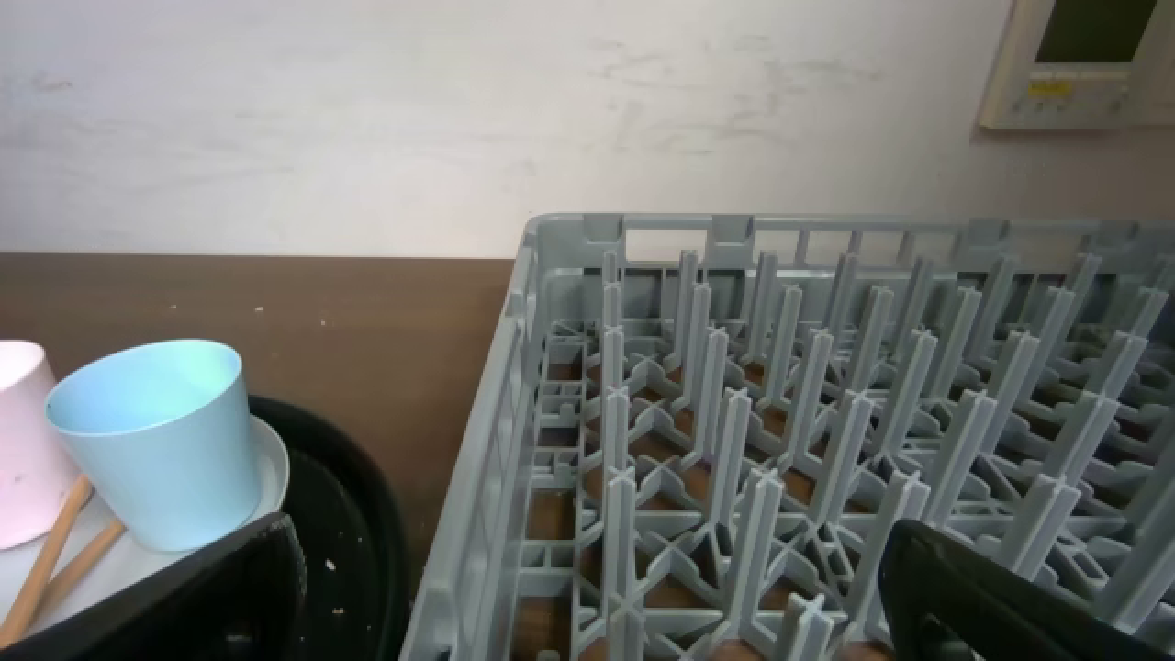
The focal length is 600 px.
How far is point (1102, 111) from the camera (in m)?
0.53
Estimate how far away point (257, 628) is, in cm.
8.3
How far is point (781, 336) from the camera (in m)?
0.40
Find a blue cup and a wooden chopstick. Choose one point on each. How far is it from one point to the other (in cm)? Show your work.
Blue cup: pixel (186, 494), depth ≈ 27.1 cm
Wooden chopstick: pixel (55, 548), depth ≈ 25.4 cm
Offset across the image ≈ 4.8 cm
Depth offset = 27.1 − 25.4 = 1.7 cm
Straight-line distance = √(offset across the image² + depth offset²) = √(4.8² + 1.7²) = 5.1 cm
